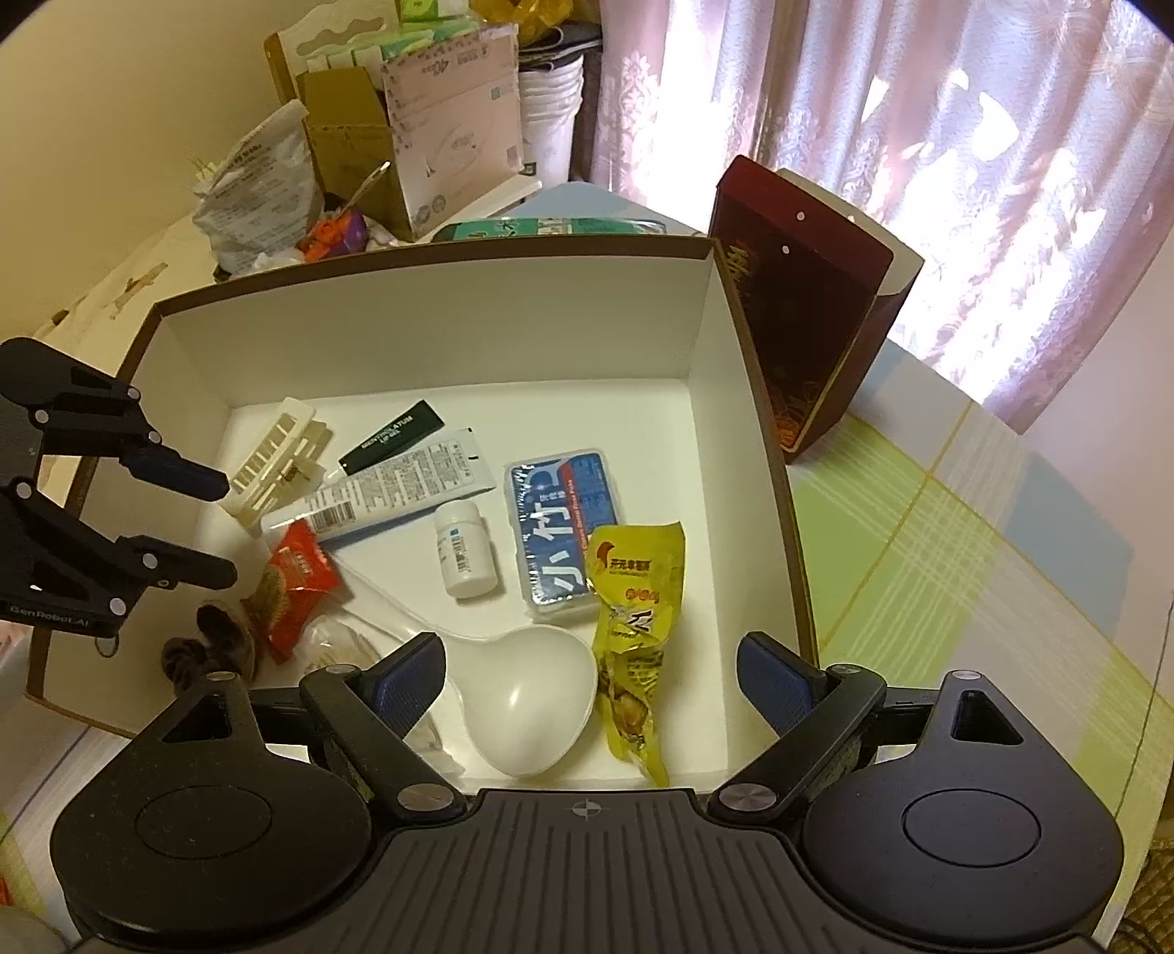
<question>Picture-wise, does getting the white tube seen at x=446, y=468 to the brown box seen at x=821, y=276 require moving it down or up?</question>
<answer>Up.</answer>
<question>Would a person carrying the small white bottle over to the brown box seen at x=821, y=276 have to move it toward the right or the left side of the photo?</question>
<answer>Right.</answer>
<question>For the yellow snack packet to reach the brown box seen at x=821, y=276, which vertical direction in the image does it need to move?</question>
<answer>Up.</answer>
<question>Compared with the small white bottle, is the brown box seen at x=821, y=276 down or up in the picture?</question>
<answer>Up.</answer>
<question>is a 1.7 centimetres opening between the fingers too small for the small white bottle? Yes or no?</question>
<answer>Yes.</answer>
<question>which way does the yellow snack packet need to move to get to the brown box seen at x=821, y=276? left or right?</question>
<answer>Right.</answer>
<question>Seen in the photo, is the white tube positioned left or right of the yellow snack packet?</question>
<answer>Left.</answer>
